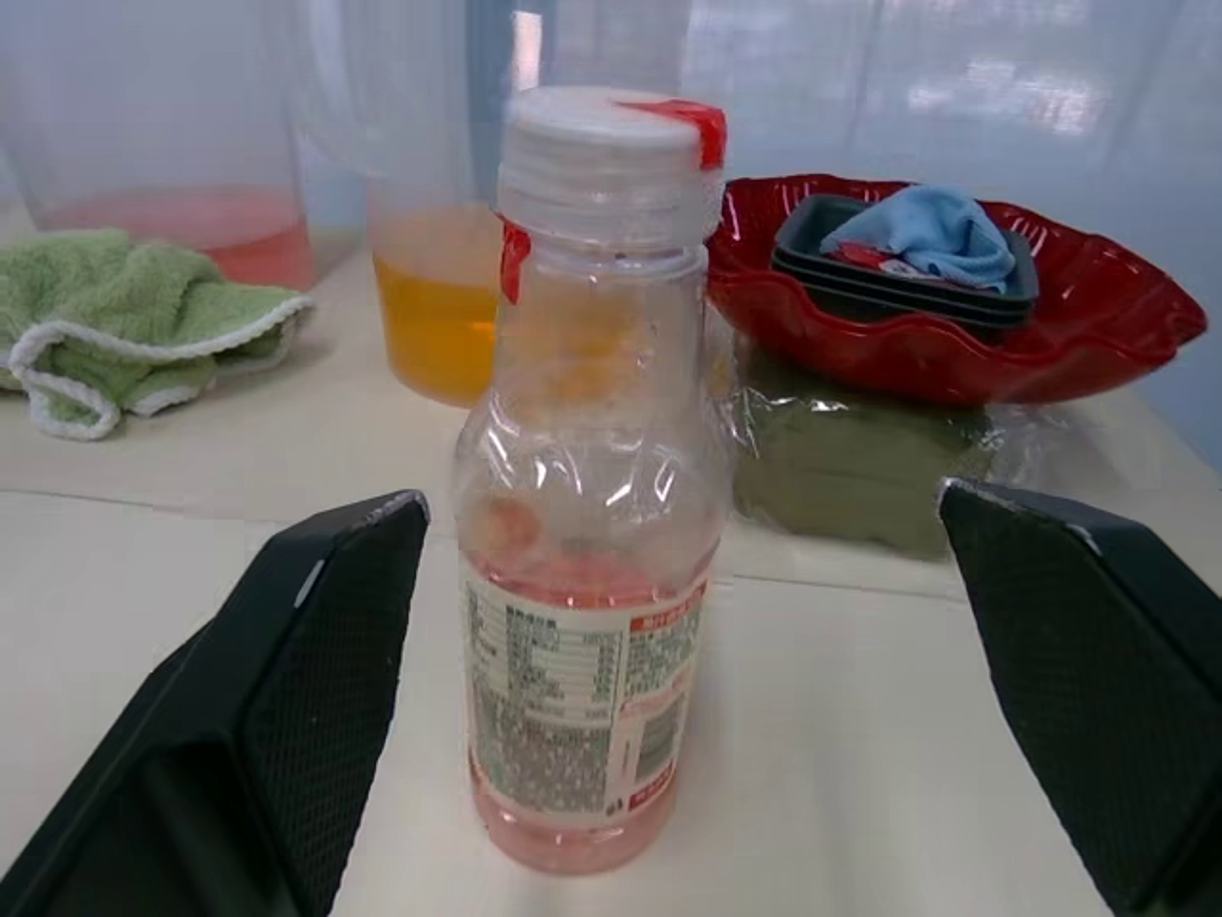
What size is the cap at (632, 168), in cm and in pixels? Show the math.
Actual span ≈ 3.8 cm
Edge pixels: (502, 156), (723, 177)
Apparent span = √((723 - 502)² + (177 - 156)²) = 222 px
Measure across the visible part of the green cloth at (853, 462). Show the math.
Actual span ≈ 6.5 cm
Edge pixels: (834, 535), (872, 395)
Apparent span = √((872 - 834)² + (535 - 395)²) = 145 px
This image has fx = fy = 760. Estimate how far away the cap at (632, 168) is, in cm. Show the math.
Depth = focal length · actual span / apparent span = 760 · 3.8 / 222 = 13.0 cm
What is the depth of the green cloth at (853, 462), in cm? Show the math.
Depth = focal length · actual span / apparent span = 760 · 6.5 / 145 = 34.1 cm
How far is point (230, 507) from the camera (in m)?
0.33
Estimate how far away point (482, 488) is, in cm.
15.3
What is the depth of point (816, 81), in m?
0.65
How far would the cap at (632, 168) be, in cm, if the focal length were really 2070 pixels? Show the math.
Depth = focal length · actual span / apparent span = 2070 · 3.8 / 222 = 35.4 cm
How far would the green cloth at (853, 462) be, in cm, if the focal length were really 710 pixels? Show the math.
Depth = focal length · actual span / apparent span = 710 · 6.5 / 145 = 31.8 cm
